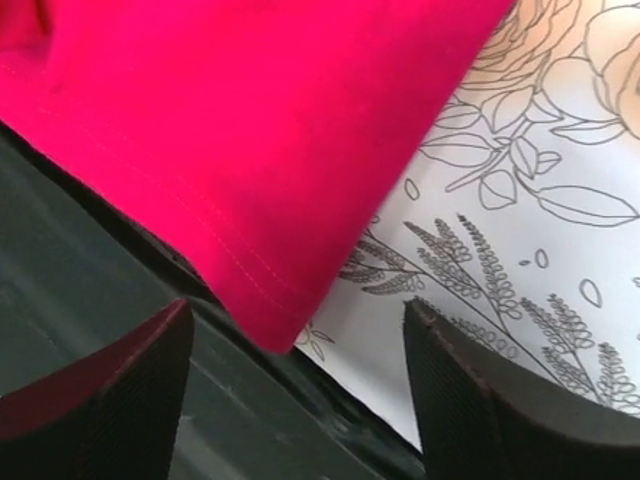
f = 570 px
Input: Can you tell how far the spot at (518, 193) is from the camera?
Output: 0.132 metres
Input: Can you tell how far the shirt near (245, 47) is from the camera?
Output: 0.143 metres
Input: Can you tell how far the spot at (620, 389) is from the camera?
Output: 0.135 metres
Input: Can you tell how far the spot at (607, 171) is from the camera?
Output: 0.122 metres
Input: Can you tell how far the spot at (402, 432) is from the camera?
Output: 0.165 metres
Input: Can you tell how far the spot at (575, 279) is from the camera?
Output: 0.132 metres
